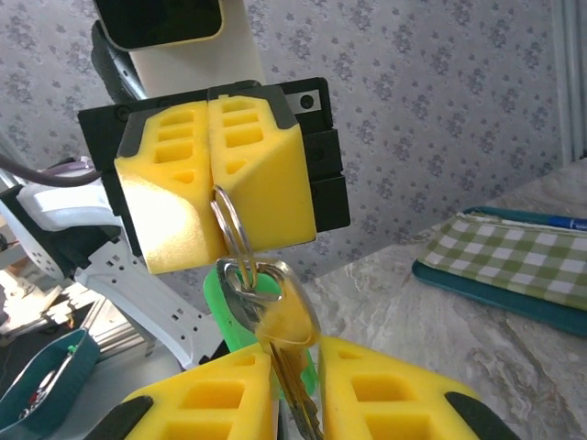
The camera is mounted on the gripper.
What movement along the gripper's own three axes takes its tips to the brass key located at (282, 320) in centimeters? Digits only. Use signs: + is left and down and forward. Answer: 0.4, -1.8, -0.7
